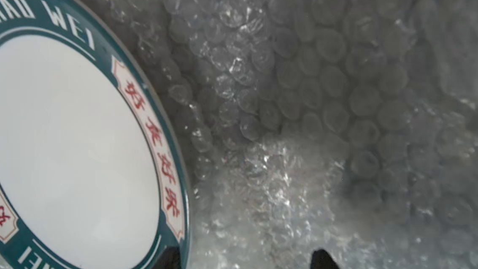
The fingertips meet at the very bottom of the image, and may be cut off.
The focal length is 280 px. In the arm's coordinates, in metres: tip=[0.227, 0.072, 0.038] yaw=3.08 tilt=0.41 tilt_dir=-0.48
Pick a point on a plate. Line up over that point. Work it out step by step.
Plate: at (53, 133)
Going straight down, the gripper lands at: (279, 206)
Error right in the picture ≈ -0.121 m
Error up in the picture ≈ 0.015 m
Picture right, in the arm's axes = (cos(yaw), sin(yaw)) = (cos(3.08), sin(3.08)) = (-0.998, 0.062)
Picture up, in the arm's axes = (-sin(yaw), cos(yaw)) = (-0.062, -0.998)
Move = error right · picture right + error up · picture up = -0.121 · (-0.998, 0.062) + 0.015 · (-0.062, -0.998) = (0.120, -0.022) m
New position = tip + move = (0.227, 0.072) + (0.120, -0.022) = (0.347, 0.050) m
Length of the move = √(0.120² + (-0.022)²) = 0.122 m
Lined up before moving (within 0.02 m)? 0.122 ≥ 0.02, so no
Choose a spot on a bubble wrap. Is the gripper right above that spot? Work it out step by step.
Bubble wrap: at (385, 131)
Going straight down, the gripper lands at: (279, 206)
Error right in the picture ≈ 0.037 m
Error up in the picture ≈ 0.037 m
Picture right, in the arm's axes = (cos(yaw), sin(yaw)) = (cos(3.08), sin(3.08)) = (-0.998, 0.062)
Picture up, in the arm's axes = (-sin(yaw), cos(yaw)) = (-0.062, -0.998)
Move = error right · picture right + error up · picture up = 0.037 · (-0.998, 0.062) + 0.037 · (-0.062, -0.998) = (-0.039, -0.035) m
New position = tip + move = (0.227, 0.072) + (-0.039, -0.035) = (0.188, 0.037) m
Length of the move = √((-0.039)² + (-0.035)²) = 0.052 m
Lined up (within 0.02 m)? 0.052 ≥ 0.02, so no
